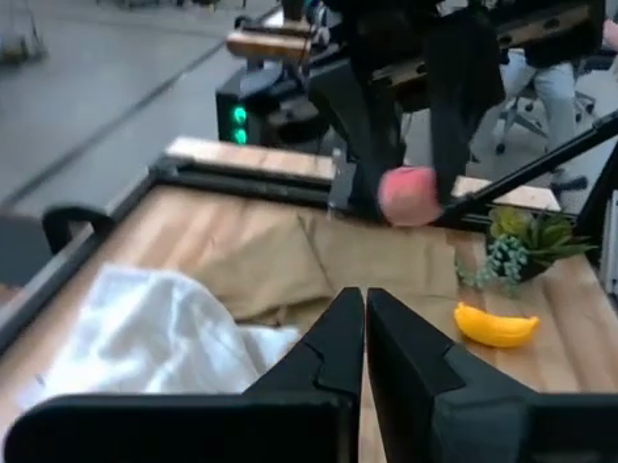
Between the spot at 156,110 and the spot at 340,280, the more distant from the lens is the spot at 156,110.
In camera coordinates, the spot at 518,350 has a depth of 0.51 m.
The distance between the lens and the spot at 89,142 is 2.90 m.
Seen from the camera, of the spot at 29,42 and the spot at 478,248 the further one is the spot at 29,42.
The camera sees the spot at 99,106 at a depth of 3.37 m.
